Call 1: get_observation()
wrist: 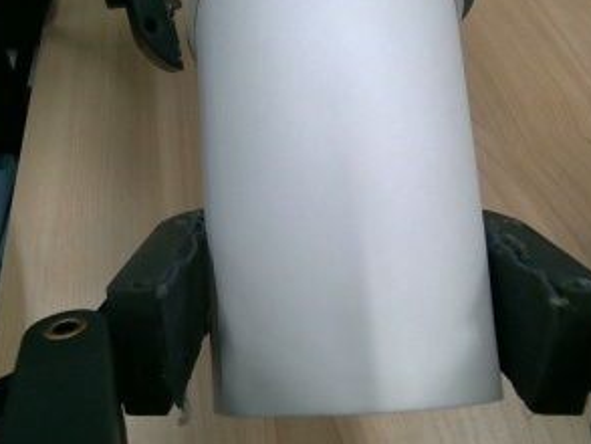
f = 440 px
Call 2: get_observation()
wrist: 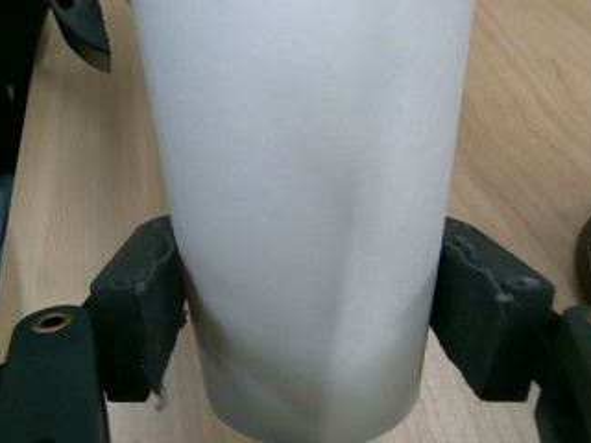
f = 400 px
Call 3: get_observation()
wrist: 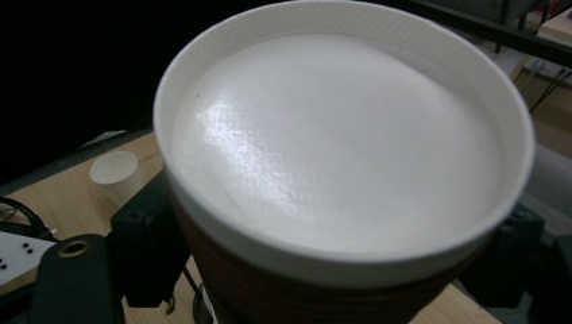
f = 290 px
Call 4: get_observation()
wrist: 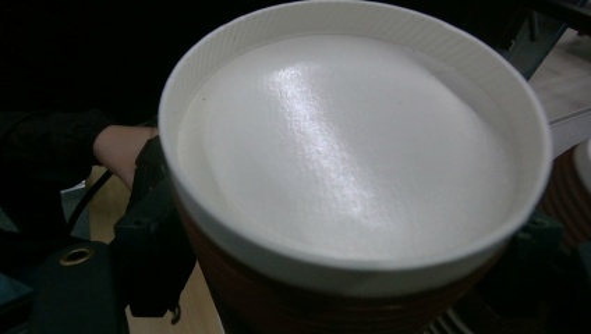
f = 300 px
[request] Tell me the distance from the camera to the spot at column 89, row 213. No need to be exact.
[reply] I'd say 19 inches.
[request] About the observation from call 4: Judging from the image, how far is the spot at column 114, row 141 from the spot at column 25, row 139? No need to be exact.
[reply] My estimate is 4 inches.
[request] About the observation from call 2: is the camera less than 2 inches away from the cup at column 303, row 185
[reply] No.
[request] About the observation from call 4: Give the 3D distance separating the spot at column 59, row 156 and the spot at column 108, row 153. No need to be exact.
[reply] About 3 inches.
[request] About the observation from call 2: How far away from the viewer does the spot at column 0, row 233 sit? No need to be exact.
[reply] I'd say 9 inches.
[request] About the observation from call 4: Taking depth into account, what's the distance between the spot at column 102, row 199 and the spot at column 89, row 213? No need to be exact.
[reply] I get 1 inch.
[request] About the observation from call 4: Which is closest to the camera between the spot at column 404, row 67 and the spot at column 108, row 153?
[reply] The closer one is the spot at column 404, row 67.
